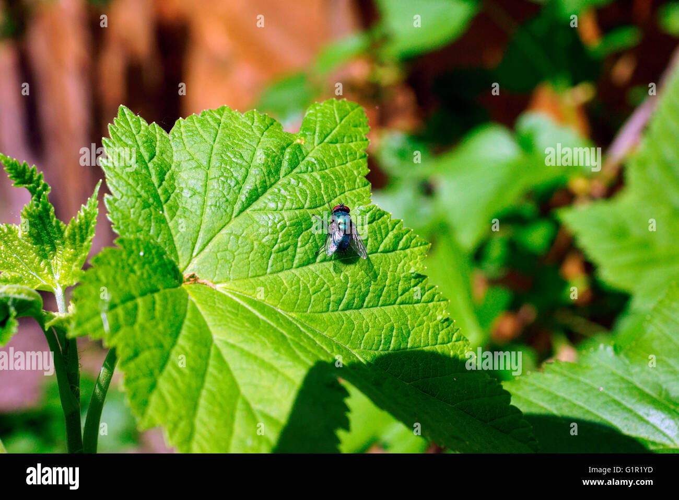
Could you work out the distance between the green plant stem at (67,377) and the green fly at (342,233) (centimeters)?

5.0 centimeters

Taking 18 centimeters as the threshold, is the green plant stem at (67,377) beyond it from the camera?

no

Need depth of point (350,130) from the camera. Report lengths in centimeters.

12.5 centimeters

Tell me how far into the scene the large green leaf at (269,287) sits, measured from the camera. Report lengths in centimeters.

11.2 centimeters

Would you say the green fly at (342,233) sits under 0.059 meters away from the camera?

no

